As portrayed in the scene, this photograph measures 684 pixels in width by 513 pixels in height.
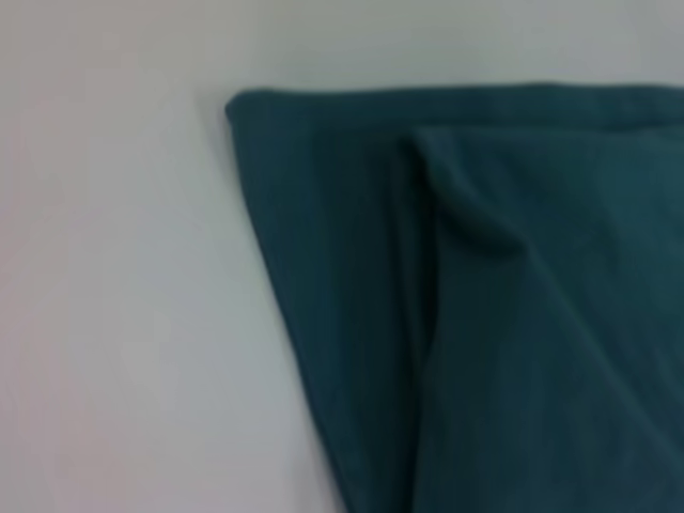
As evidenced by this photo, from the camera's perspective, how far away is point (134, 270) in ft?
0.770

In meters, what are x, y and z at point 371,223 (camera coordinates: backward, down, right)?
(-0.282, -0.016, 0.016)

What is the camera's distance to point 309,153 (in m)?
0.284

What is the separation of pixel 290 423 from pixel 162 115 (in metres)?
0.131

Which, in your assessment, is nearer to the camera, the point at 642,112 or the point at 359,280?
the point at 359,280

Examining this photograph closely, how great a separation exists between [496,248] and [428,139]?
5.8 centimetres

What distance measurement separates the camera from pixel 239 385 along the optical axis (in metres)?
0.235

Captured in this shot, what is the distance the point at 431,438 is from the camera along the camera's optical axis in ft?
0.845

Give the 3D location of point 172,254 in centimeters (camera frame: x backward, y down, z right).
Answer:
(-24.2, -0.2, -6.0)

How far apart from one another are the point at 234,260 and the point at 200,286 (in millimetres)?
17

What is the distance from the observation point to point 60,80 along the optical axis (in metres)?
0.252

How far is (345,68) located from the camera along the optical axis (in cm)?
30.6

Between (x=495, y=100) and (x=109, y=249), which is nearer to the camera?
(x=109, y=249)

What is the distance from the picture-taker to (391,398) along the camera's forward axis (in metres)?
0.254

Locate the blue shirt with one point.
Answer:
(470, 322)

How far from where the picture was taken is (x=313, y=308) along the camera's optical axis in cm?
25.6

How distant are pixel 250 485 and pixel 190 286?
7.4 cm
